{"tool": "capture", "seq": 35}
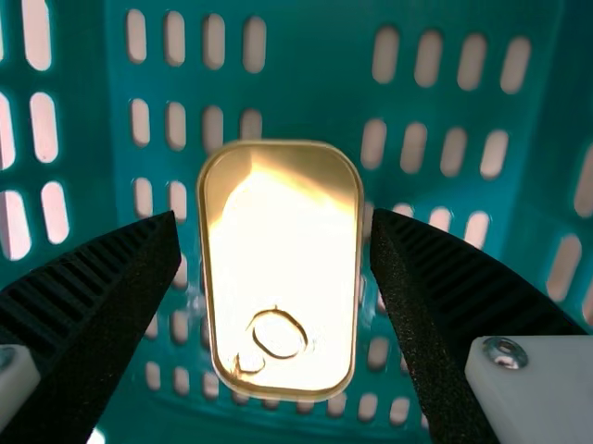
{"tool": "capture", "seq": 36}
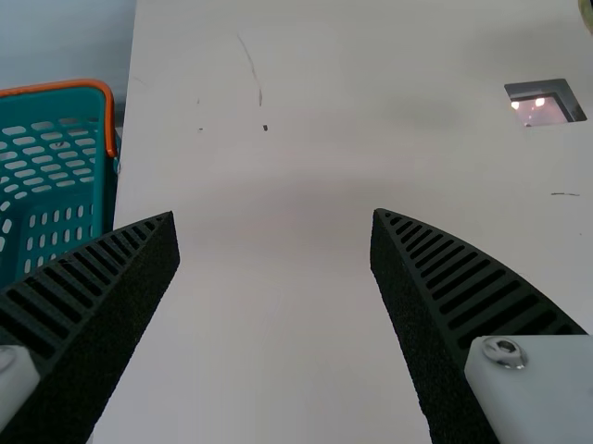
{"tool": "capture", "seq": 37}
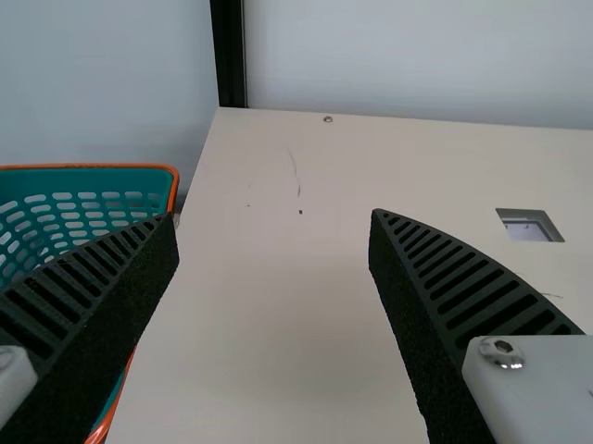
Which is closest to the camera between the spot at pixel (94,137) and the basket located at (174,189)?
basket located at (174,189)
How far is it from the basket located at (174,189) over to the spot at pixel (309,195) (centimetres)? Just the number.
16.7
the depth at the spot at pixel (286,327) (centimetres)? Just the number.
30.3
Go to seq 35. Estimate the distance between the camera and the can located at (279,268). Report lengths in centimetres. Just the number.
13.4
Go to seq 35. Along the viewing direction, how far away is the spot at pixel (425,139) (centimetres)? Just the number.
16.3
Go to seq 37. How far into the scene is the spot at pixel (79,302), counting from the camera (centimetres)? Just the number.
8.8
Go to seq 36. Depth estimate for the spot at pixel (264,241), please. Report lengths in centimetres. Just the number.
28.1
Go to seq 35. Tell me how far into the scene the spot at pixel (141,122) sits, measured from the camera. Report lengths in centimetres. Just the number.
17.4
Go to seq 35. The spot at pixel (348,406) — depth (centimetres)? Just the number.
21.1
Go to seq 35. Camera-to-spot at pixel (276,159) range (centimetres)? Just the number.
12.2
